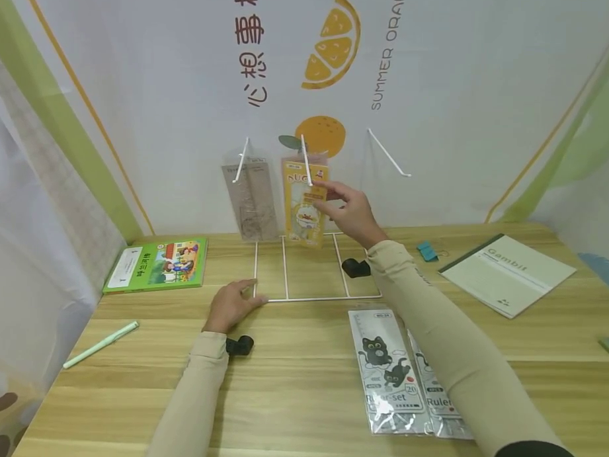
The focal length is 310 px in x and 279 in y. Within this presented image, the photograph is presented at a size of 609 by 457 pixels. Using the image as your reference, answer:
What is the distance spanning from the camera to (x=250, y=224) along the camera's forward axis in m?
0.643

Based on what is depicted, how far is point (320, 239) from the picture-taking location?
2.058 ft

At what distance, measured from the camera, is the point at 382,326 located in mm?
575

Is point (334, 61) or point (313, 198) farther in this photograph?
point (313, 198)

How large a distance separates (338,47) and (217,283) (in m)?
0.527

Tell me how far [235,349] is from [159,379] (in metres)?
0.142

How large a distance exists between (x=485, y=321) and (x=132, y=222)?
29.98 inches

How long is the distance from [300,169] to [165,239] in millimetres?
426

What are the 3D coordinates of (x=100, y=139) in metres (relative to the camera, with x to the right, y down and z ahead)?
(-0.361, -0.177, 0.505)

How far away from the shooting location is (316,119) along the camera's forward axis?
1.894 ft

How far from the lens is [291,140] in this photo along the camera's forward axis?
2.027 feet

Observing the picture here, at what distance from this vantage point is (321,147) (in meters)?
0.622

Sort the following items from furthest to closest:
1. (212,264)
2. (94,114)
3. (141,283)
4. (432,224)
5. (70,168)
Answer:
(432,224) → (212,264) → (141,283) → (70,168) → (94,114)

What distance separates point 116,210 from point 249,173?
346 mm

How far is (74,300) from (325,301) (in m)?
0.506

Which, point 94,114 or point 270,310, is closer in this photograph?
point 94,114

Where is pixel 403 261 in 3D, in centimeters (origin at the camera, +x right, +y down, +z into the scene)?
(13.7, 5.1, 45.7)

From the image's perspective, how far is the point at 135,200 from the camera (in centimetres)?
66.7

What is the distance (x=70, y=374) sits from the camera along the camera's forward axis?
0.484 metres

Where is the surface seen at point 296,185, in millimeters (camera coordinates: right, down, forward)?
(-14, -88, 572)

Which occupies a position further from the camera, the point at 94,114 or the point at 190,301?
the point at 190,301

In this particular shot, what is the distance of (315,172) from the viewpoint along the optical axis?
541 millimetres

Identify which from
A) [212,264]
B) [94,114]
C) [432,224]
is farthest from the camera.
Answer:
[432,224]
